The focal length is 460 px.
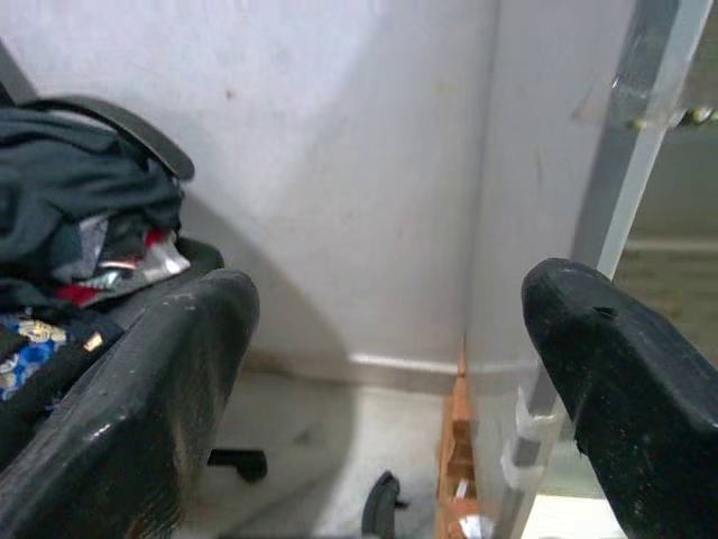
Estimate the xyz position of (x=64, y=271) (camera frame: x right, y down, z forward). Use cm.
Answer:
(-37.3, 0.3, 57.7)

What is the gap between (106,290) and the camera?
603mm

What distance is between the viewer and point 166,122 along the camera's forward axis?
78.5 cm

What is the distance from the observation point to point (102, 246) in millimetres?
600

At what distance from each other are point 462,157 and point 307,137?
25.3 cm

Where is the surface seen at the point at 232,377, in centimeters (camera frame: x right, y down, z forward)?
(-2.5, 2.2, 9.2)

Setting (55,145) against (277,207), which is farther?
(277,207)

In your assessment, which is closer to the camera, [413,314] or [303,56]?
[303,56]

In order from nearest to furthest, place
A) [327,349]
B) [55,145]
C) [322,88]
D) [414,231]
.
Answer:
[55,145]
[322,88]
[414,231]
[327,349]

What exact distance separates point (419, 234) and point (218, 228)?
1.284 ft

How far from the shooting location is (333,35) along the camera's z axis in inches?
25.53

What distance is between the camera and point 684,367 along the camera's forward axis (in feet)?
0.200

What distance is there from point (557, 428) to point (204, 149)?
69.8cm

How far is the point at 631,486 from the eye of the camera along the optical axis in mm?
67

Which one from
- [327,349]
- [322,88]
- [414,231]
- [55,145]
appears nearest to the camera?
[55,145]

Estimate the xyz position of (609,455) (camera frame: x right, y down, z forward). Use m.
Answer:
(0.039, 0.029, 0.071)

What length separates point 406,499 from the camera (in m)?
0.862

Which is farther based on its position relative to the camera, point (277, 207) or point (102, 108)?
point (277, 207)

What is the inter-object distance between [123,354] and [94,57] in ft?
2.834

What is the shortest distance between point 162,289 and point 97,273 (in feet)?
0.269

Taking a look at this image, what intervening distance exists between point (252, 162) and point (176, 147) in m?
0.135

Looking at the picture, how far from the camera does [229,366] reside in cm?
8.9

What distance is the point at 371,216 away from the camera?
0.818m
